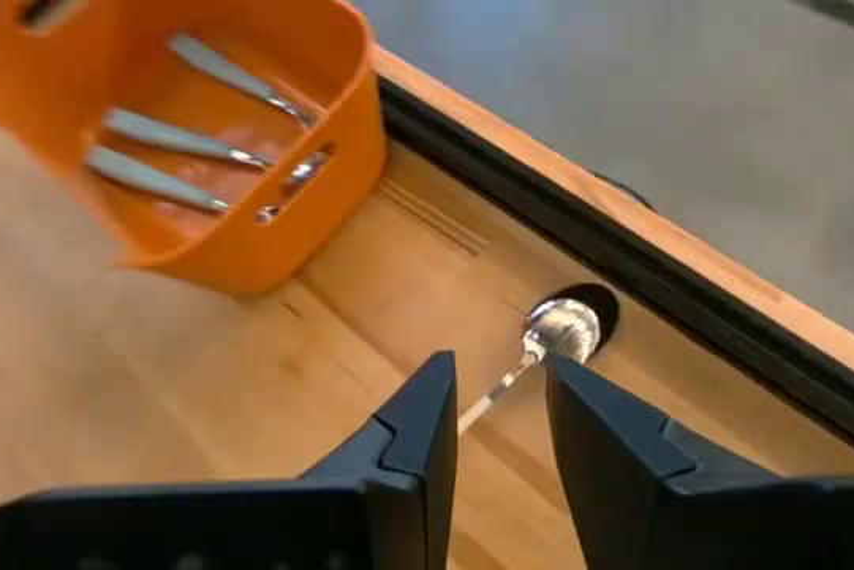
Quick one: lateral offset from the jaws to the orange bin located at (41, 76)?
Best guess: 0.241 m left.
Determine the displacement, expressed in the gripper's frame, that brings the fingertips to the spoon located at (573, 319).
It's 0.039 m right, 0.041 m down and 0.118 m forward in the gripper's frame.
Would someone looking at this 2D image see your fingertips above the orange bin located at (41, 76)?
No.
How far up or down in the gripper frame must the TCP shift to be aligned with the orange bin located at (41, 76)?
Go 0.065 m up.
